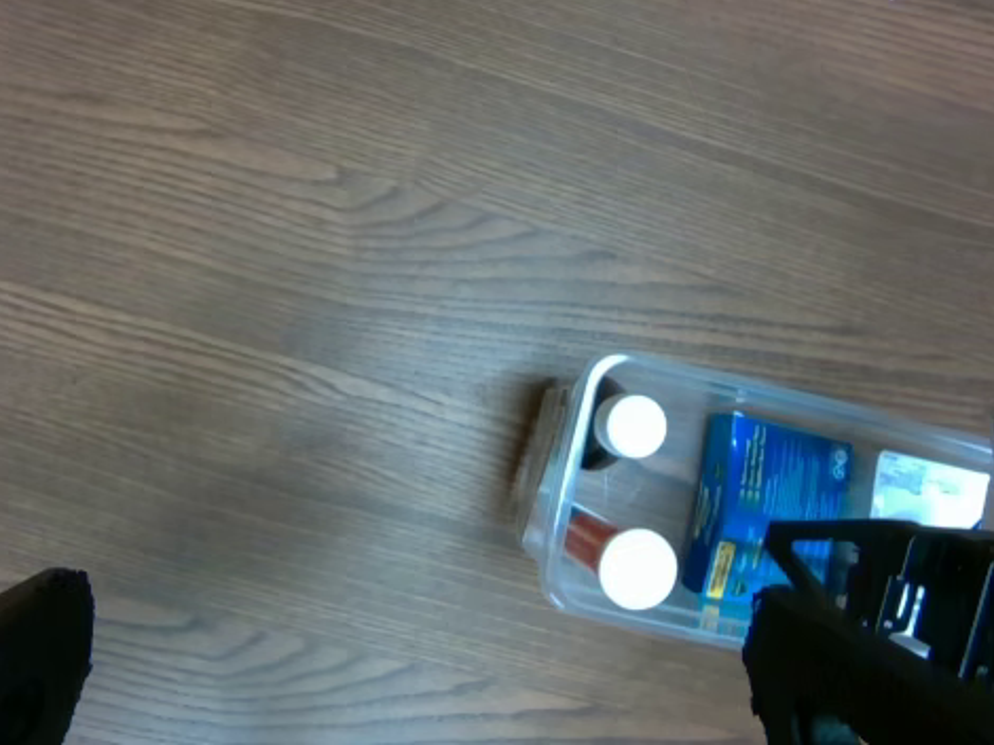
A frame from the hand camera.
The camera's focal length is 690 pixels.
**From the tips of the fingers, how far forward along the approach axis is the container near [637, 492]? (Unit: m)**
0.289 metres.

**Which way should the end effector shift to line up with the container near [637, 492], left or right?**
Right.

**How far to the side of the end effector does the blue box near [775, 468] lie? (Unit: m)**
0.216 metres right.

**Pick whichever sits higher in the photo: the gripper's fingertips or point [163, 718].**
The gripper's fingertips.

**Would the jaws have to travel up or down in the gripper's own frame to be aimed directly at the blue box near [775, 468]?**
Down.

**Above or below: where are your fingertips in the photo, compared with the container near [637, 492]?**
Below.

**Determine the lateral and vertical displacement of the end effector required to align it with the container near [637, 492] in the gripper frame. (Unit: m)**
0.140 metres right, 0.193 metres down.

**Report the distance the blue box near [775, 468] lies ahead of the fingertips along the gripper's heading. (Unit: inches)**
10.8 inches.

